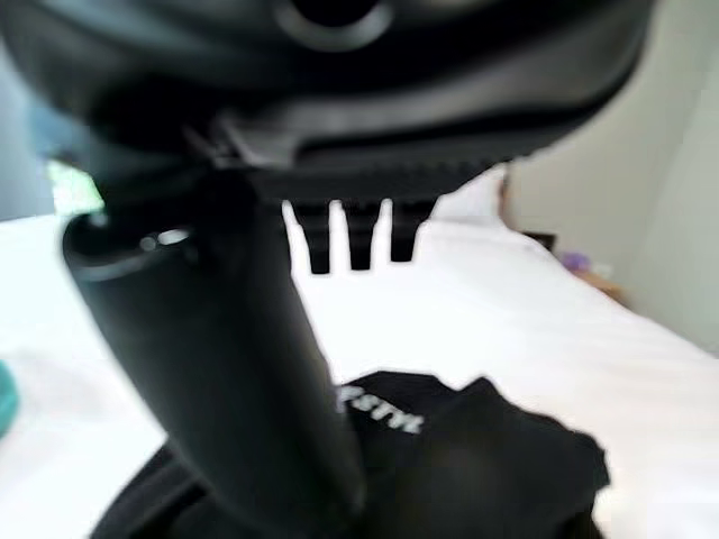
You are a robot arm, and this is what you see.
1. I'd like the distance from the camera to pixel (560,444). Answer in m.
The depth is 0.153 metres.
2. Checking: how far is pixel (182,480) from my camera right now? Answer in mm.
Close to 143 millimetres.
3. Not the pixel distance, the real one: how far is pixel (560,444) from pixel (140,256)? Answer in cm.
Around 17.7 centimetres.
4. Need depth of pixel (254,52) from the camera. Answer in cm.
4.5 centimetres or so.
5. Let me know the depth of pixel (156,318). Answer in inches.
Pixel (156,318) sits about 2.5 inches away.
